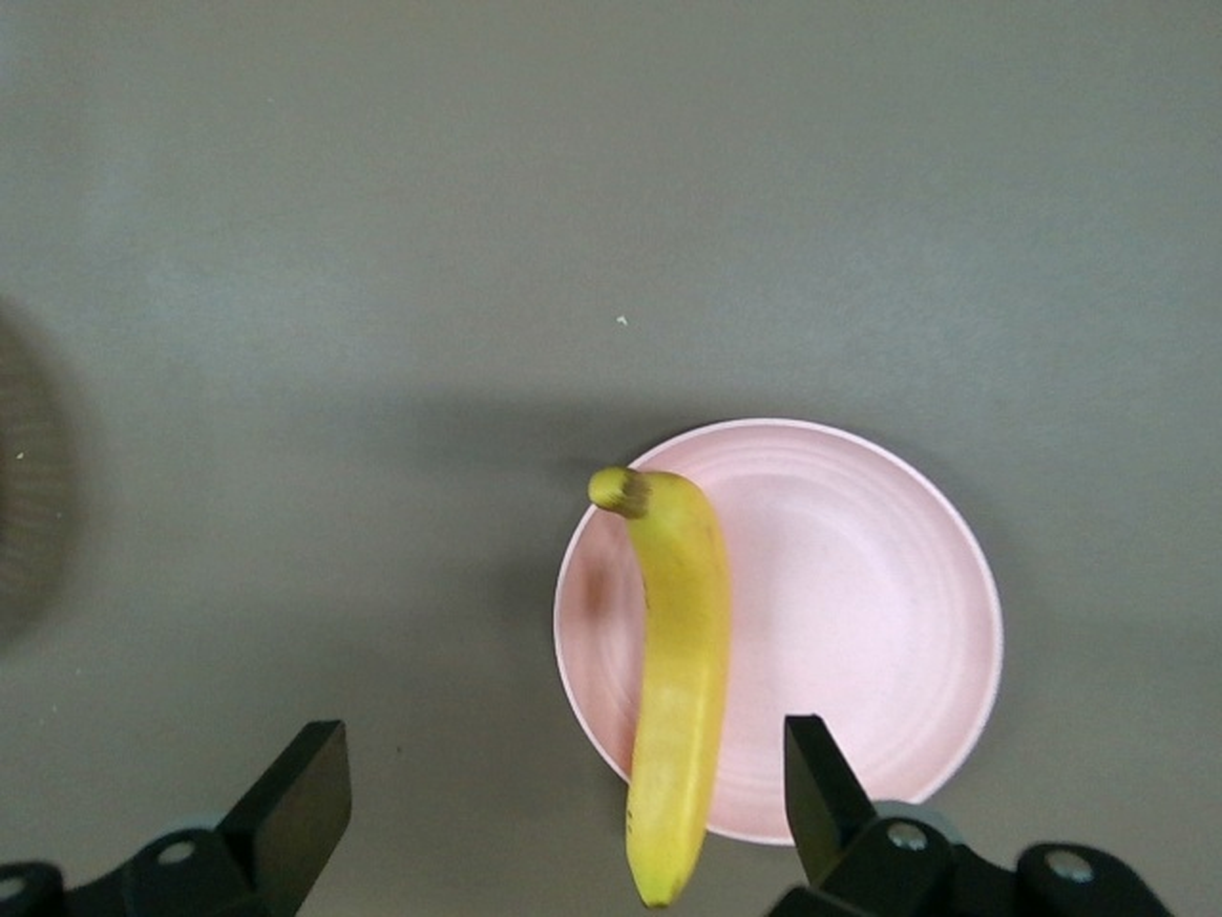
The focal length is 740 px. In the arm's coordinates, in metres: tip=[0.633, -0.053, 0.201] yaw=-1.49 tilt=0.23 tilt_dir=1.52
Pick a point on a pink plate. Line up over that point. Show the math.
Pink plate: pixel (867, 610)
Spot straight below the gripper: (669, 572)
Error right in the picture ≈ 0.085 m
Error up in the picture ≈ -0.025 m
Picture right, in the arm's axes = (cos(yaw), sin(yaw)) = (cos(-1.49), sin(-1.49)) = (0.081, -0.997)
Picture up, in the arm's axes = (-sin(yaw), cos(yaw)) = (0.997, 0.081)
Move = error right * picture right + error up * picture up = 0.085 * (0.081, -0.997) + (-0.025) * (0.997, 0.081) = (-0.018, -0.087) m
Goal = tip + move = (0.633, -0.053) + (-0.018, -0.087) = (0.615, -0.140) m
Distance to move = sqrt((-0.018)^2 + (-0.087)^2) = 0.089 m
Lined up before moving (within 0.02 m)? 0.089 >= 0.02, so no
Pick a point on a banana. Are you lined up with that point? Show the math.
Banana: pixel (669, 511)
Spot straight below the gripper: (669, 572)
Error right in the picture ≈ 0.000 m
Error up in the picture ≈ 0.026 m
Picture right, in the arm's axes = (cos(yaw), sin(yaw)) = (cos(-1.49), sin(-1.49)) = (0.081, -0.997)
Picture up, in the arm's axes = (-sin(yaw), cos(yaw)) = (0.997, 0.081)
Move = error right * picture right + error up * picture up = 0.000 * (0.081, -0.997) + 0.026 * (0.997, 0.081) = (0.026, 0.002) m
Goal = tip + move = (0.633, -0.053) + (0.026, 0.002) = (0.659, -0.051) m
Distance to move = sqrt(0.026^2 + 0.002^2) = 0.026 m
Lined up (within 0.02 m)? 0.026 >= 0.02, so no
